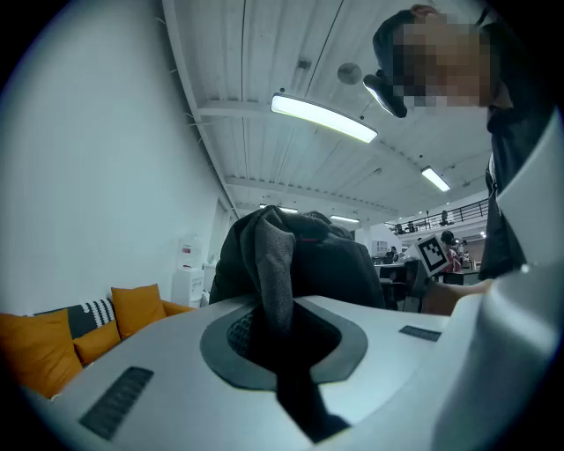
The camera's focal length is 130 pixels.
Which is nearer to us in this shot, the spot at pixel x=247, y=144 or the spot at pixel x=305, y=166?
The spot at pixel x=247, y=144.
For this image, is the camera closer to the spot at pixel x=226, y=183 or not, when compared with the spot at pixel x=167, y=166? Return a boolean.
False
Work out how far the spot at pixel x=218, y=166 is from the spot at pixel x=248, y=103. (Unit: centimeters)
About 139 cm.
